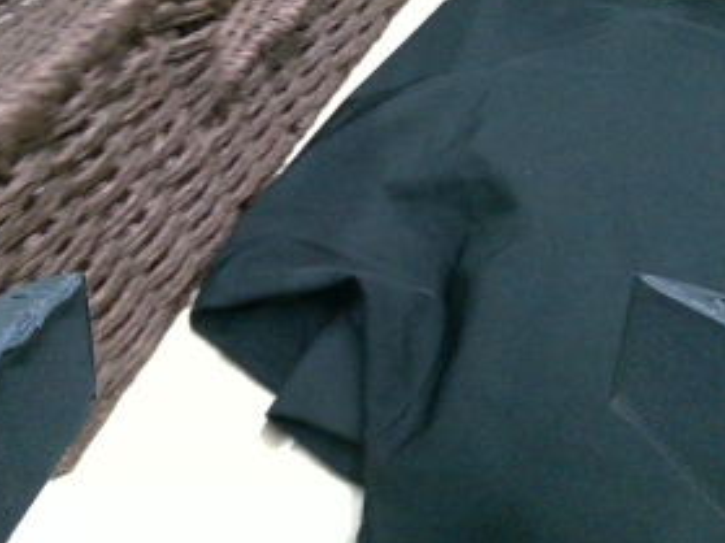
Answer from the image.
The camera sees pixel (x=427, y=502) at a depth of 6.2 in.
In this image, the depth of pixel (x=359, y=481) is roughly 7.4 in.
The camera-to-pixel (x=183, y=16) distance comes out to 6.6 in.
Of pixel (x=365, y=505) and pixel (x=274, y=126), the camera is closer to pixel (x=365, y=505).
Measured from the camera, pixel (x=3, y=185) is 5.2 in away.
